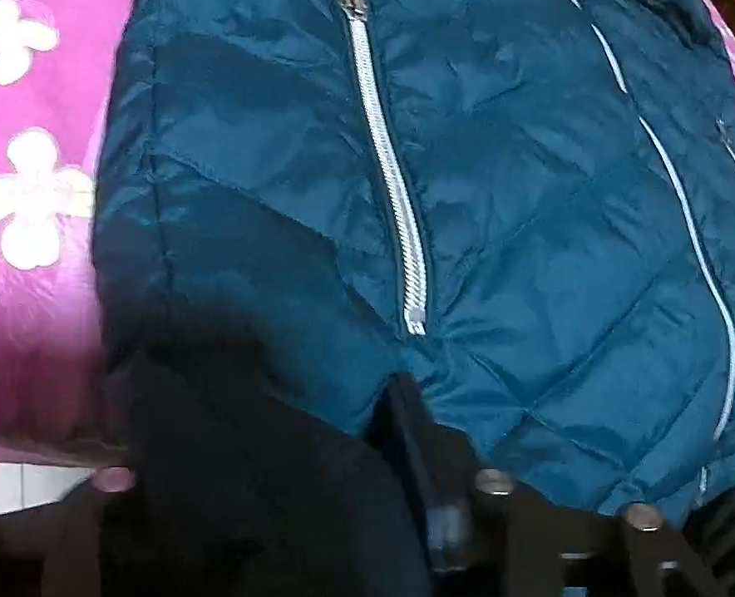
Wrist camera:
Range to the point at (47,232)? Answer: 135 mm
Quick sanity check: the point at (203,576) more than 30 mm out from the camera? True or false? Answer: True
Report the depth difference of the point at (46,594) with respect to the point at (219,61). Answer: -104 mm
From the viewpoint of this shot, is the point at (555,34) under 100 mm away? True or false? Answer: False
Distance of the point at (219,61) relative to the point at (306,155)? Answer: 45 mm
